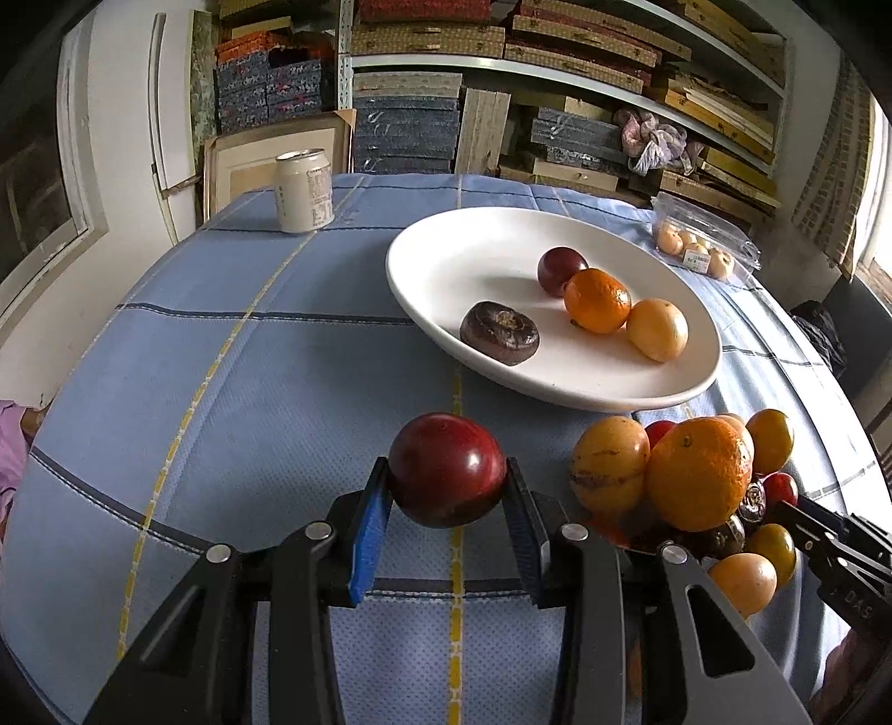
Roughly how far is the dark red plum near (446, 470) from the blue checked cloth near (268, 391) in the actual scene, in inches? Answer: 5 inches or so.
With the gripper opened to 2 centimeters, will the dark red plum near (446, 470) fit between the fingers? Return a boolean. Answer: false
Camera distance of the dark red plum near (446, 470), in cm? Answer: Its depth is about 10 centimeters.
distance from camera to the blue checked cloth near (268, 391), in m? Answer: Somewhere near 0.18 meters.
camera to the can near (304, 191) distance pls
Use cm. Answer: The camera is 29 centimeters from the can near (304, 191).
